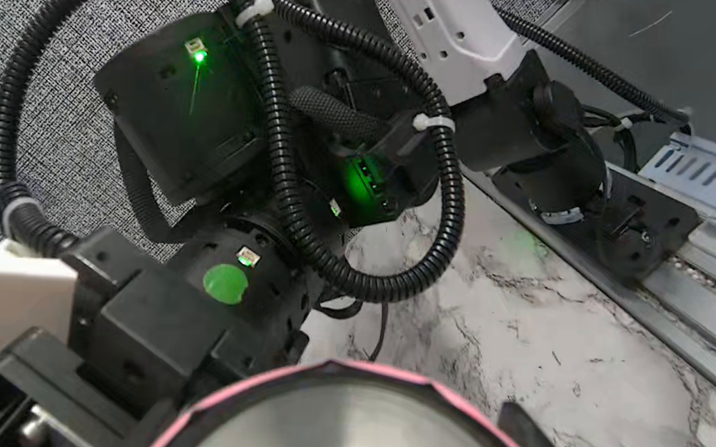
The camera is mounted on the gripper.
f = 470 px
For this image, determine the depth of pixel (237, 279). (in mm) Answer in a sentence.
The camera is separated from pixel (237, 279) by 164 mm.
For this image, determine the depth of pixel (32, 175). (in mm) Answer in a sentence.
The camera is separated from pixel (32, 175) by 598 mm.
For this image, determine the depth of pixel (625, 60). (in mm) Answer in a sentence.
The camera is separated from pixel (625, 60) by 511 mm.
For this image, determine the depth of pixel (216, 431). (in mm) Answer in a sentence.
The camera is separated from pixel (216, 431) by 78 mm.
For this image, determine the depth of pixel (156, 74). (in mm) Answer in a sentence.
The camera is separated from pixel (156, 74) by 174 mm.
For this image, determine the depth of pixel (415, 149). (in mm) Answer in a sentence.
The camera is separated from pixel (415, 149) by 219 mm.
